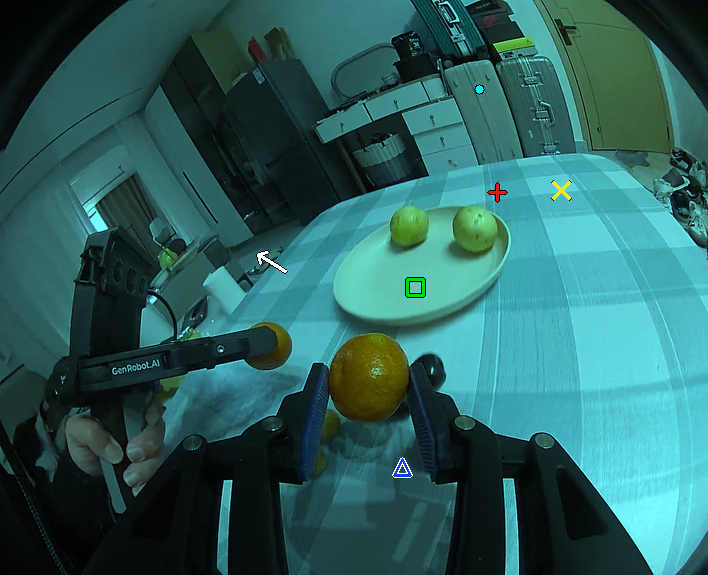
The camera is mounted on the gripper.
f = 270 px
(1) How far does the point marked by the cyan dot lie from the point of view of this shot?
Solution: Around 1041 millimeters.
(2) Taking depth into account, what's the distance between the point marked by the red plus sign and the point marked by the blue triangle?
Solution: Looks like 389 millimeters.
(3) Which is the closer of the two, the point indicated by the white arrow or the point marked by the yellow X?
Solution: Closer: the point marked by the yellow X
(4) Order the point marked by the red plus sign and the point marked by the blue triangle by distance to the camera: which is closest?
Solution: The point marked by the blue triangle is nearer the lens.
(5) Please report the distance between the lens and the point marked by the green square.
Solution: The camera is 273 millimeters from the point marked by the green square.
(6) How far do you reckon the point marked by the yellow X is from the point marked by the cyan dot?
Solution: Just about 1321 millimeters.
